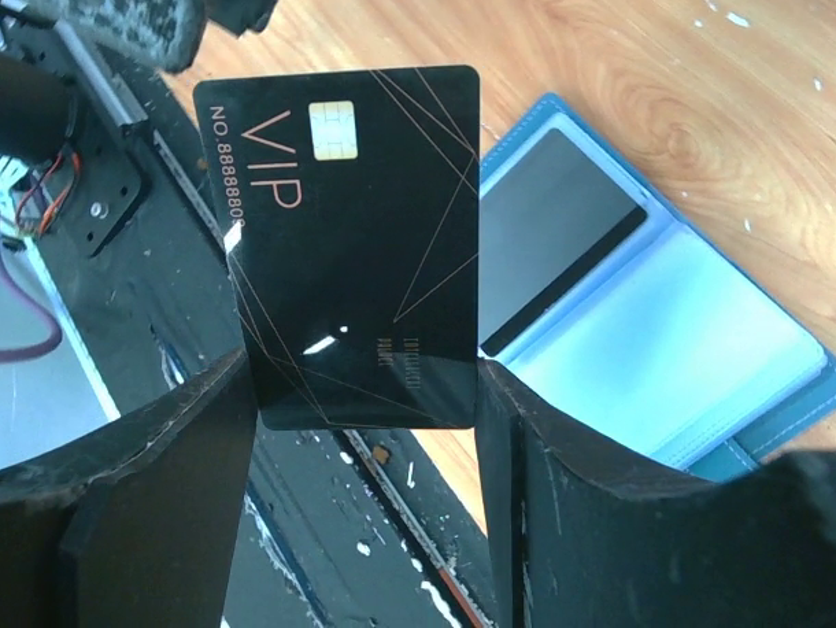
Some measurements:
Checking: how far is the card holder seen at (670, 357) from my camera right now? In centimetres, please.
It's 20.8 centimetres away.
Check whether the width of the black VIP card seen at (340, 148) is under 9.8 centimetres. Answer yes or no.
Yes
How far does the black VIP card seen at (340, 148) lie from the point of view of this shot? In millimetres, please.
Maybe 110 millimetres.
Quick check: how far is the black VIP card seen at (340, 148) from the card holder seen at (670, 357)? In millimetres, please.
Roughly 155 millimetres.
